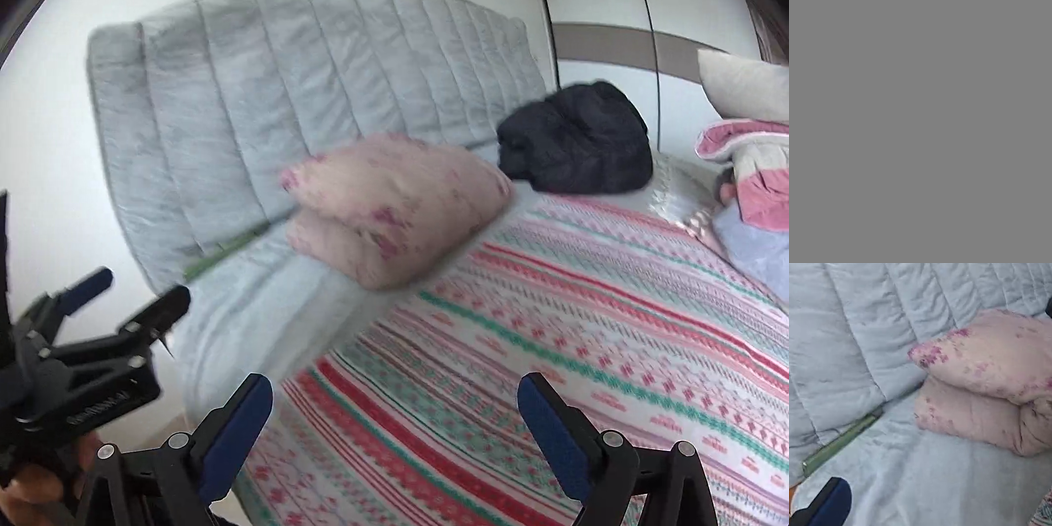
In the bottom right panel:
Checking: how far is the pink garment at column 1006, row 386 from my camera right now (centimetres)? 31.7 cm
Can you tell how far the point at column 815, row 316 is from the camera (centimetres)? 42.5 cm
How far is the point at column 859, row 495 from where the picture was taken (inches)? 13.8 in
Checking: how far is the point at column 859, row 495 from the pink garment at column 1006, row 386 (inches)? 9.5 in
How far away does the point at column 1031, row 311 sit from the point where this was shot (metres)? 0.903 m
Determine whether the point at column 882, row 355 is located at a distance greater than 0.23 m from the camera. yep
